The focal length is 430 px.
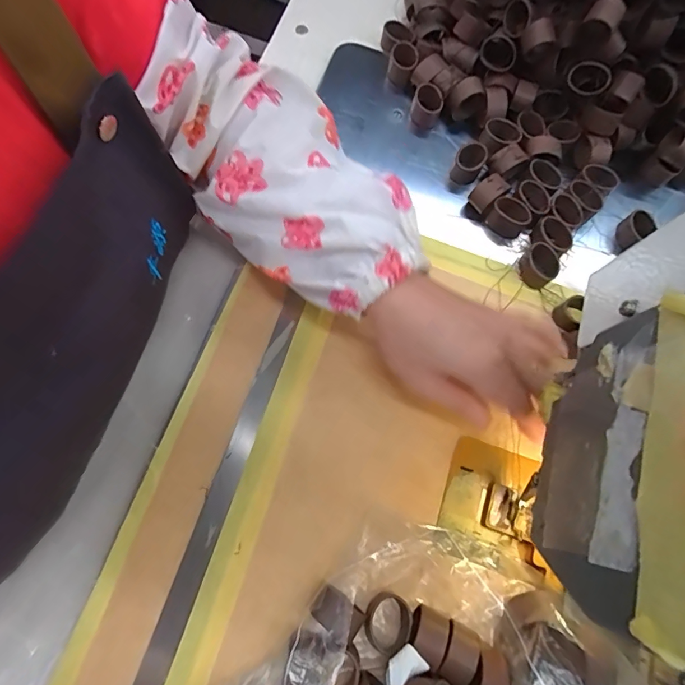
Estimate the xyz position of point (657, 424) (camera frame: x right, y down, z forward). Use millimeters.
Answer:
(98, 25, 135)

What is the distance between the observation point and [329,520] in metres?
0.290

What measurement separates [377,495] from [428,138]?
0.306m

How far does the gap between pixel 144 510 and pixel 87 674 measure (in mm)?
94

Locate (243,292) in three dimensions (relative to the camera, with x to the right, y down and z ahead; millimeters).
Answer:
(-75, -38, 328)

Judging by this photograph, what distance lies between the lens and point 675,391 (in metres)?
0.132

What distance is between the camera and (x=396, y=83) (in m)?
0.405

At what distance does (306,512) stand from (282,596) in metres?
0.051

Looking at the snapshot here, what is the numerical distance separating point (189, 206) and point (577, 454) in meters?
0.266

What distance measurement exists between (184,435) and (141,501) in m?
0.048

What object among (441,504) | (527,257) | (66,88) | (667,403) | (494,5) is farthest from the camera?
(494,5)

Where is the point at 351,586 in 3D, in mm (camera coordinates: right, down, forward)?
(6, 155, 275)

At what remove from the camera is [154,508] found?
27.9 centimetres

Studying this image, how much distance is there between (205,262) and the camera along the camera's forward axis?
1.104 ft

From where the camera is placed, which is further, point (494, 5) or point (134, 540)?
point (494, 5)

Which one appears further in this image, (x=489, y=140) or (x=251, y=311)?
(x=489, y=140)

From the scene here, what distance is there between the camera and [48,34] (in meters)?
0.173

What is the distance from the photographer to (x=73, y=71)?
0.183 m

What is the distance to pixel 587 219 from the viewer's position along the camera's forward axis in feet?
1.172

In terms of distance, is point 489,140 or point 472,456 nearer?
point 472,456

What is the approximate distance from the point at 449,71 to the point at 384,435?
31.7 centimetres

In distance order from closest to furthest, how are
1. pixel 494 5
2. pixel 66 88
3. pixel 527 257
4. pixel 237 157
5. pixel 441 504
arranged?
pixel 66 88, pixel 237 157, pixel 441 504, pixel 527 257, pixel 494 5

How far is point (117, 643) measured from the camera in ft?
0.846
